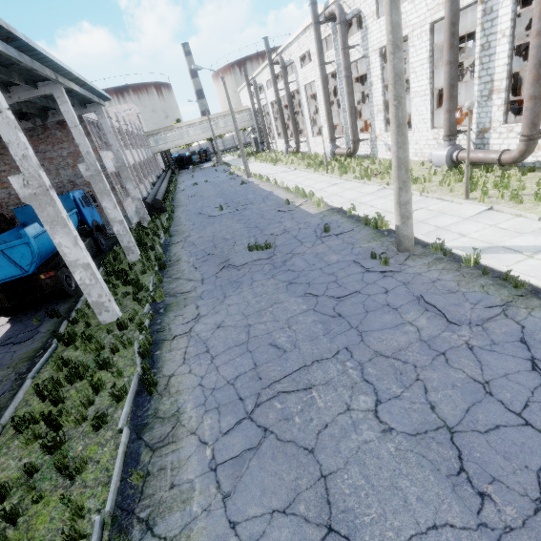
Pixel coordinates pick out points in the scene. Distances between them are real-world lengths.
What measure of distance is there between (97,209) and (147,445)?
1983cm

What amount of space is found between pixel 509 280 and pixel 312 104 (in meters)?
32.3

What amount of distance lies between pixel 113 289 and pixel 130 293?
73 cm

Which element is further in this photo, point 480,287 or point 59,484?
point 480,287

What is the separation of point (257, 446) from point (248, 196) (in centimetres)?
1993

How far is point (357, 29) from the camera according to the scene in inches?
1260

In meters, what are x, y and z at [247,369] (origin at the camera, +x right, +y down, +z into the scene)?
(-0.49, 2.12, 6.50)

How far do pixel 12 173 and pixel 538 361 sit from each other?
2601cm

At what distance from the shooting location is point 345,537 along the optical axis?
3606mm

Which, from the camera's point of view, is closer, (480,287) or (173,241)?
(480,287)

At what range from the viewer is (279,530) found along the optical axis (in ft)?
12.5

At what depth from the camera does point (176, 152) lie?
250 ft

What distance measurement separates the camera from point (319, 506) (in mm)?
3957

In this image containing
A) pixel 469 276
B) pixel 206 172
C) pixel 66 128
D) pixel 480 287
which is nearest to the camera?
pixel 480 287

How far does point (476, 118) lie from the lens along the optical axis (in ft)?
49.9

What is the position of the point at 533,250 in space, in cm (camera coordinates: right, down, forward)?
(667, -51, 782)

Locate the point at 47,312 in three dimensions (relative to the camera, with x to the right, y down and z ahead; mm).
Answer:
(-8290, 1555, 11226)

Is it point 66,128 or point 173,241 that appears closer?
point 173,241

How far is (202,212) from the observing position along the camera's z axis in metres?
21.3

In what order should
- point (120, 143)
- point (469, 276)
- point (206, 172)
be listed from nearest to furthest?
point (469, 276) → point (120, 143) → point (206, 172)

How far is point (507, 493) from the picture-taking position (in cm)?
363

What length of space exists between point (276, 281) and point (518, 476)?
6956 millimetres

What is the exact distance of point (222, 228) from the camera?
16.7m
